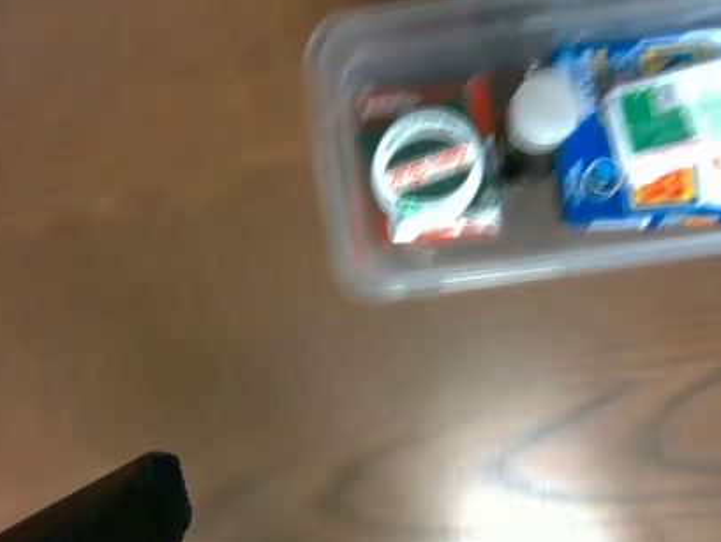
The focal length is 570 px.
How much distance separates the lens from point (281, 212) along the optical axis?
38.0 cm

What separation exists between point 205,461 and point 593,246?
28.9 cm

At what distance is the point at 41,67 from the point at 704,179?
0.421m

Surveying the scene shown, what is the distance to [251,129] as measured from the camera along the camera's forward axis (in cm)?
38.2

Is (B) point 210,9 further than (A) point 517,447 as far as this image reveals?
Yes

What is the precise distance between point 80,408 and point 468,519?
0.269 m

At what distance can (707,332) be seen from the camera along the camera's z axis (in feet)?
1.076

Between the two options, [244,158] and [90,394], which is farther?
[90,394]

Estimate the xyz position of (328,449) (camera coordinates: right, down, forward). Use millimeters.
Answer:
(-19, 116, 378)

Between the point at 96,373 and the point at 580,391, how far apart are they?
31.9cm

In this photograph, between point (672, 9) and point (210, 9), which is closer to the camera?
point (672, 9)

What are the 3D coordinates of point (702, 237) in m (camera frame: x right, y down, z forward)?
(0.210, -0.021, 0.325)

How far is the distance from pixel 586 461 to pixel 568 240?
0.461 ft

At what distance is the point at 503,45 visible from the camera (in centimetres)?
30.2

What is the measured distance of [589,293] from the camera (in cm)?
34.2

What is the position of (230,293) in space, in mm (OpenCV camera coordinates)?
(-83, 15, 389)

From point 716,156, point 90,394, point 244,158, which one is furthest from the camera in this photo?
point 90,394

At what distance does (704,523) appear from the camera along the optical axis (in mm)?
331

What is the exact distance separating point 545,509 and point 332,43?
0.300 meters

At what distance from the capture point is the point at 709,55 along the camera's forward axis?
0.952 ft

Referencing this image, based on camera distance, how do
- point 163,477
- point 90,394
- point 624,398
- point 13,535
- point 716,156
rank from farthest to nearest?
point 90,394, point 624,398, point 716,156, point 163,477, point 13,535

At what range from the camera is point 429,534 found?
367 millimetres

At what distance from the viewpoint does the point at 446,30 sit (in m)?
0.279
